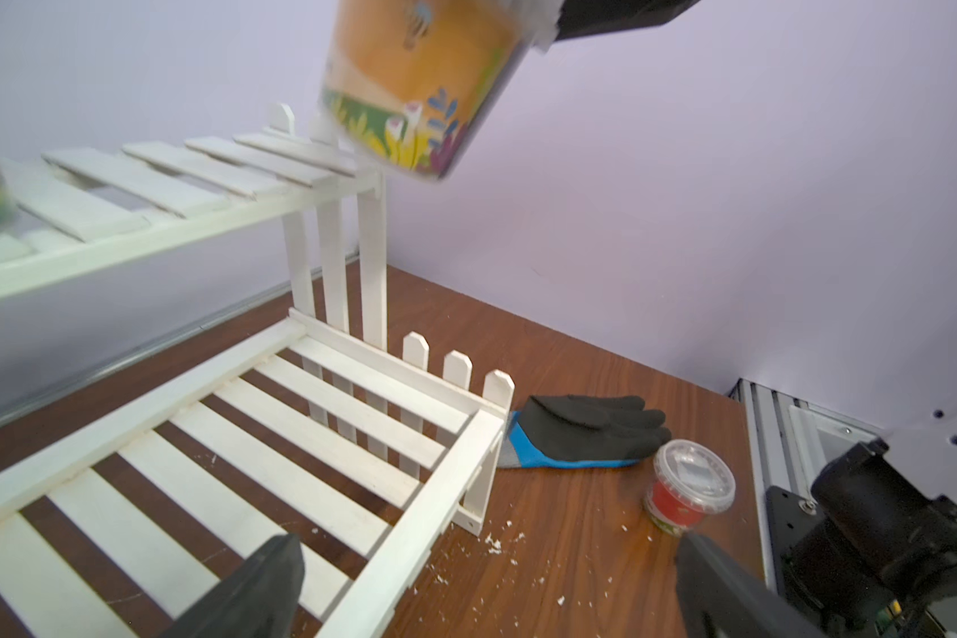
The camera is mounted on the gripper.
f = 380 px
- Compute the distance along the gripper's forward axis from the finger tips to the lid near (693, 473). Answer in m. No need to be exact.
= 0.21
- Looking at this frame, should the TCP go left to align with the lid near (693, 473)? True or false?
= false
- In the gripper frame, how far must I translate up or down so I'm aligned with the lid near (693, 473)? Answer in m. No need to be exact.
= 0.20 down
